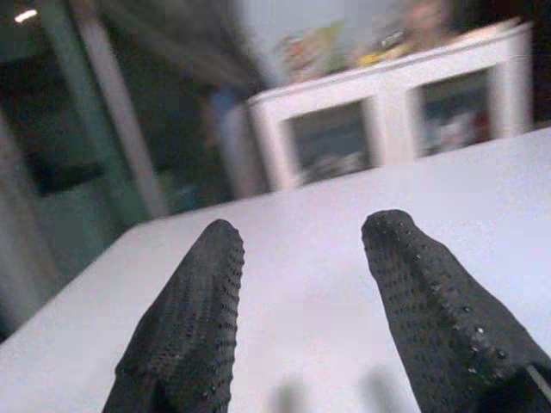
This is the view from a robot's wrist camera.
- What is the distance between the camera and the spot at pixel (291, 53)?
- ~1051 millimetres
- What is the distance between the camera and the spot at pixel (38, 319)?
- ~372 millimetres
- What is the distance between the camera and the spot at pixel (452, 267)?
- ~69 millimetres
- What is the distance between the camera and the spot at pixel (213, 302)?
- ~67 millimetres
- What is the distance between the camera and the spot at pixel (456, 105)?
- ~950 millimetres
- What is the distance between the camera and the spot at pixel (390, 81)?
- ~884 millimetres
